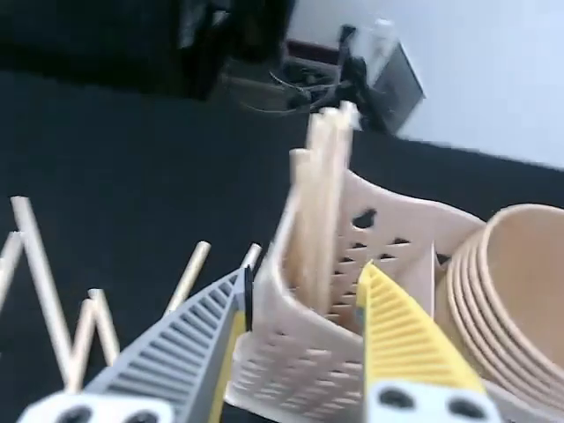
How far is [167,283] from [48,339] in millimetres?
82

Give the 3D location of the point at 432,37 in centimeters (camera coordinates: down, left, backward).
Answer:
(-47.1, -44.6, -112.3)

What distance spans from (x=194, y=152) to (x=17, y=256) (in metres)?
0.163

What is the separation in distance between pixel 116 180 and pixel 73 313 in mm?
114

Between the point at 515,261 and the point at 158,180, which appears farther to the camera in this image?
the point at 158,180

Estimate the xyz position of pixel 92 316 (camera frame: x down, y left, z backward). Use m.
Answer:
(0.074, 0.121, -0.269)

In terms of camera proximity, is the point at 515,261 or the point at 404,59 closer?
the point at 515,261

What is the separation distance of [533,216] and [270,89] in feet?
4.695

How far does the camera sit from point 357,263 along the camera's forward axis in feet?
0.756

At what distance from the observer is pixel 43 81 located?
37.1cm

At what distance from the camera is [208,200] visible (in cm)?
34.6

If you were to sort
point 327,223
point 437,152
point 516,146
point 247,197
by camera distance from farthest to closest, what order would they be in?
point 516,146
point 437,152
point 247,197
point 327,223

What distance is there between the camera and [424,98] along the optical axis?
1.142 metres

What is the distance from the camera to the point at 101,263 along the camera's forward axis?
0.956 feet

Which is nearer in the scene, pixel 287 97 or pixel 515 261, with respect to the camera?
pixel 515 261

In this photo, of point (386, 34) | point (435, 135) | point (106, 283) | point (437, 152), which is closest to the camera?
point (106, 283)

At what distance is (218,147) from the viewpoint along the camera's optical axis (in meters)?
0.383

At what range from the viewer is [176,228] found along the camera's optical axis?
1.059 ft

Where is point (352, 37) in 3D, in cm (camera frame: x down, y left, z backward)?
(-64.9, -30.6, -154.5)

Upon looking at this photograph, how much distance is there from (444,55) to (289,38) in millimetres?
704

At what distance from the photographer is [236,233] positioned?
1.100ft

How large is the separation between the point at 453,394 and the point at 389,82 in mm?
1357

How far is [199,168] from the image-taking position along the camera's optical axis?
1.190 ft
